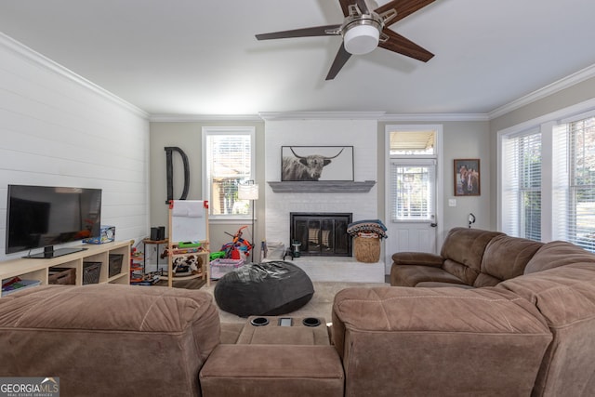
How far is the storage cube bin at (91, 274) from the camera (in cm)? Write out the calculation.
Edge pixels: (91, 261), (91, 284)
Physical size ≈ 24.3 cm
Apparent size = 284 - 261 = 23 px
Focal length ≈ 270 px
Distance from the camera = focal length × physical size / apparent size = 270 × 24.3 / 23 = 285.3 cm
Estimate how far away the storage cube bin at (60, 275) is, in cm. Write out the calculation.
Edge pixels: (48, 275), (76, 276)
Physical size ≈ 26.4 cm
Apparent size = √((76 - 48)² + (276 - 275)²) = 28 px
Distance from the camera = focal length × physical size / apparent size = 270 × 26.4 / 28 = 254.6 cm
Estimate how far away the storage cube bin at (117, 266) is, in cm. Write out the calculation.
Edge pixels: (113, 253), (113, 276)
Physical size ≈ 27.4 cm
Apparent size = 276 - 253 = 23 px
Distance from the camera = focal length × physical size / apparent size = 270 × 27.4 / 23 = 321.7 cm
